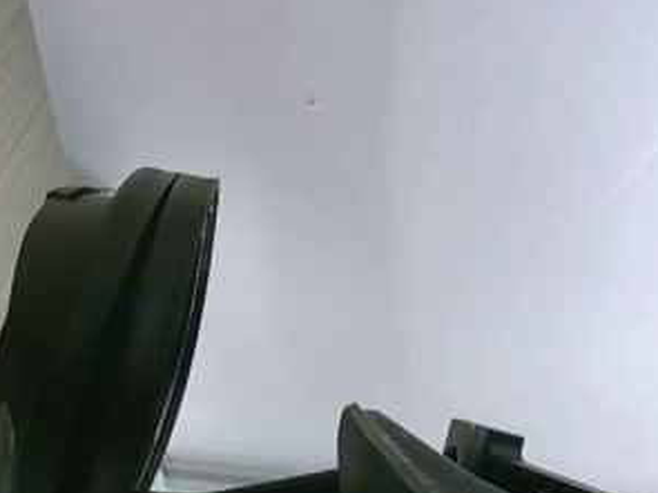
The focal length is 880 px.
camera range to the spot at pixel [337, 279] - 601 millimeters
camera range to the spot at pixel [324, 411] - 689 millimeters
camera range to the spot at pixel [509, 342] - 628 millimeters
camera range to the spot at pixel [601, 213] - 554 millimeters
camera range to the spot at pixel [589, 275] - 586 millimeters
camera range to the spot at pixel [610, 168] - 534 millimeters
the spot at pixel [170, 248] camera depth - 159 millimeters
